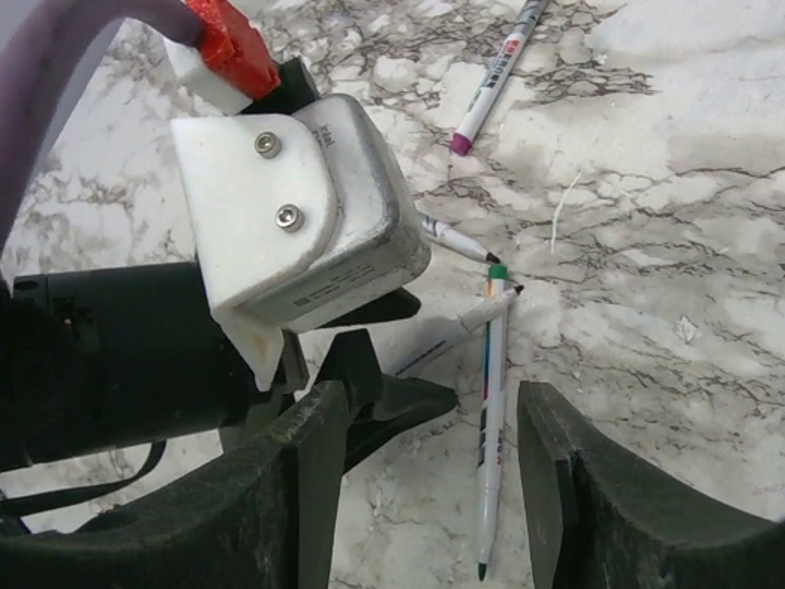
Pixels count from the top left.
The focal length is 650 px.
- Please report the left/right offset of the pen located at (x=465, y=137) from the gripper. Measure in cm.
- Right by 1.0 cm
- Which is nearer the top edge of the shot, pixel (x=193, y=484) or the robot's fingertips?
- The robot's fingertips
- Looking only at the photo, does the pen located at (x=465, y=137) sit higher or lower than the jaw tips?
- Higher
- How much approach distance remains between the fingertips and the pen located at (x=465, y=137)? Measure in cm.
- About 20.4 cm
